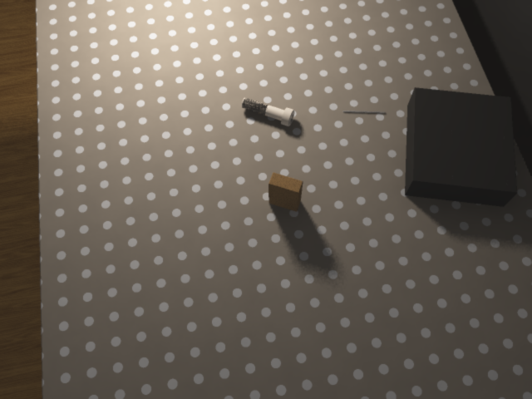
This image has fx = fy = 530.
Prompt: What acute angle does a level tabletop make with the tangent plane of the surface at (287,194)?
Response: 90 deg

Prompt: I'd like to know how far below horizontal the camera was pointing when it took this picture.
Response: 66 deg

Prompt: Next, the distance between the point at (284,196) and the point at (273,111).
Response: 0.18 m

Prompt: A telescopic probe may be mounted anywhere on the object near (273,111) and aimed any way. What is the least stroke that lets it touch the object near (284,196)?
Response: 0.13 m

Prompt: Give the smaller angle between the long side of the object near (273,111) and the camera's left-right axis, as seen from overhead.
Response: 21 deg

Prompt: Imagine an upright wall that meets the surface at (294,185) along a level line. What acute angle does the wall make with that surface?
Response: 90 deg

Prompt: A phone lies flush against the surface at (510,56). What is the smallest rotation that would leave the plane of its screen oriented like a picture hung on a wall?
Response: 0 deg

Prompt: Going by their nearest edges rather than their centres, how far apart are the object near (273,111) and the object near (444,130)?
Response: 0.20 m

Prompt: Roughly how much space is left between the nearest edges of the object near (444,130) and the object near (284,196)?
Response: 0.18 m

